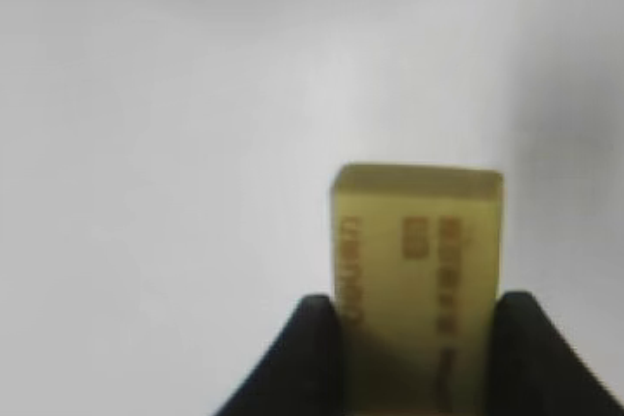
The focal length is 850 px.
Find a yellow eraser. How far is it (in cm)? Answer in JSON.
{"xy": [420, 286], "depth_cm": 10.8}
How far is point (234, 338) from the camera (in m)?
0.205
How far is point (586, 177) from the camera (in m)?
0.182
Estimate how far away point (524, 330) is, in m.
0.105
